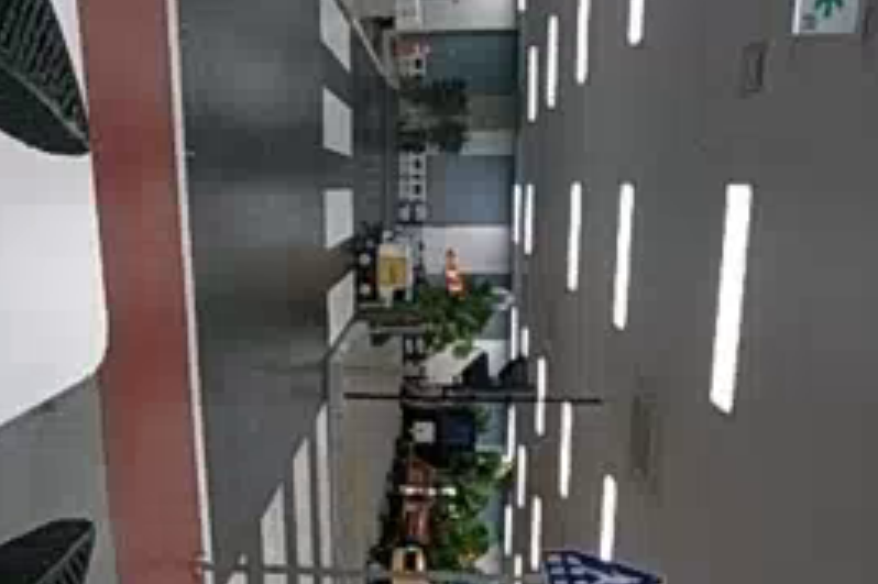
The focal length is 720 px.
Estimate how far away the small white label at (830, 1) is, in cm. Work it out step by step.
Actual size ≈ 21.8 cm
Edge pixels: (797, 1), (859, 1)
Apparent size = 859 - 797 = 62 px
Distance from the camera = focal length · actual size / apparent size = 720 · 21.8 / 62 = 253.2 cm
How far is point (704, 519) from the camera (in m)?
4.42
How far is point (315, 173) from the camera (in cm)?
623.4
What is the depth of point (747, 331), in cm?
379.6
